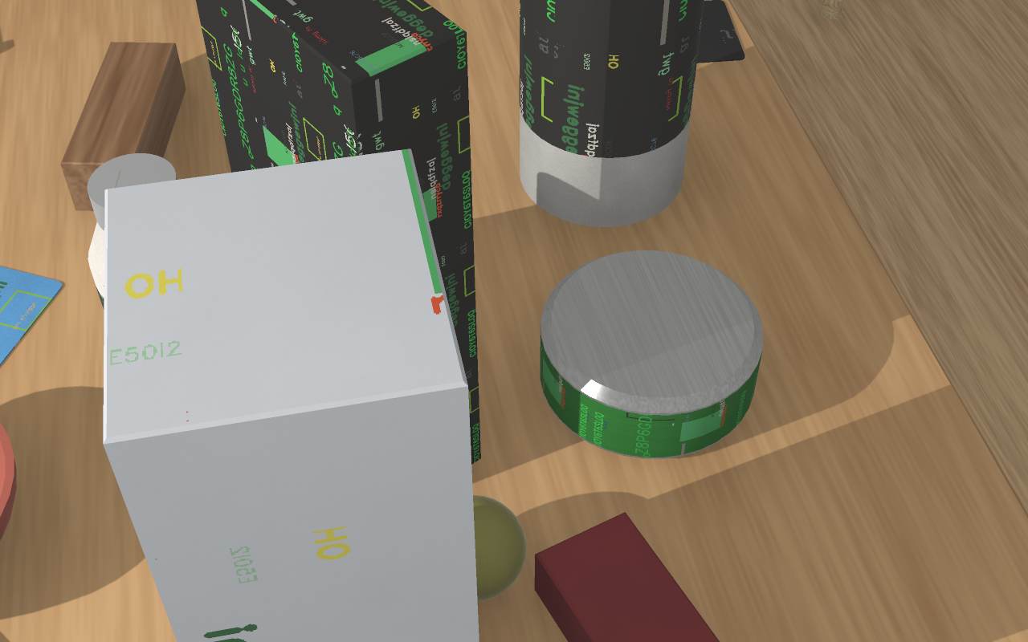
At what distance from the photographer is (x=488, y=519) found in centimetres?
44.0

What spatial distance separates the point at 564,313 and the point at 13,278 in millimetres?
243

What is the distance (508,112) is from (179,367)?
408 mm

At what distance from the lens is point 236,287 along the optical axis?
0.273m

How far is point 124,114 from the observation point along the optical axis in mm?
600

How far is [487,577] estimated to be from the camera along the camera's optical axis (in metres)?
0.437

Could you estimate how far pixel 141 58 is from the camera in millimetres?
629

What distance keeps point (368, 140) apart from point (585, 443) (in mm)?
188

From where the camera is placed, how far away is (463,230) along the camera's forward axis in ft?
1.349

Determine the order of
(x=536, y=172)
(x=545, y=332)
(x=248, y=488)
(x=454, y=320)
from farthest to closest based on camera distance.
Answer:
(x=536, y=172) > (x=545, y=332) > (x=454, y=320) > (x=248, y=488)

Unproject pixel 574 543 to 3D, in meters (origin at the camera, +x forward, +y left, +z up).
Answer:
(0.447, -0.021, -0.075)

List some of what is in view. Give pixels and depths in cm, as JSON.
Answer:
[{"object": "block", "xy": [124, 111], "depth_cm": 60.1}]

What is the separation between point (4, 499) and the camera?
0.448 m

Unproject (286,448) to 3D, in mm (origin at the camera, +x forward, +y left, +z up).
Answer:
(258, 44, -25)

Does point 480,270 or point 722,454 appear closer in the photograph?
point 722,454

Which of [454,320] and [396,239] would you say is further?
[454,320]

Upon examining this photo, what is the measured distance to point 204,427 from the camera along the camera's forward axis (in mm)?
249

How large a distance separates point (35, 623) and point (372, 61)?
0.781ft
